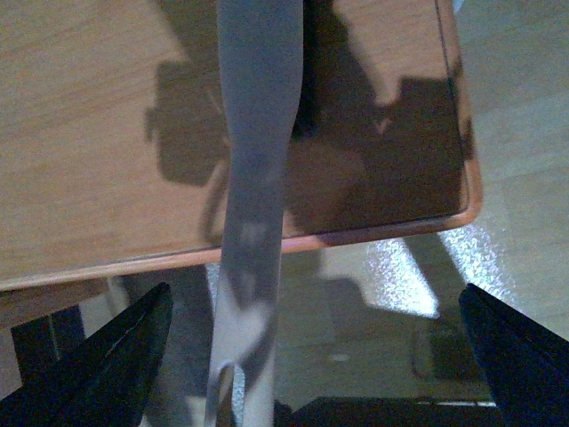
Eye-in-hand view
<question>depth of the brush handle at (242, 326)</question>
<answer>Roughly 11.8 centimeters.</answer>
<question>Which direction and how far sideways to align the fingertips with the brush handle at (242, 326)?</question>
<answer>Left 2.2 centimeters.</answer>
<question>Would the jaws have to travel up or down in the wrist-cam image to be aimed directly at the brush handle at (242, 326)?</question>
<answer>Down.</answer>
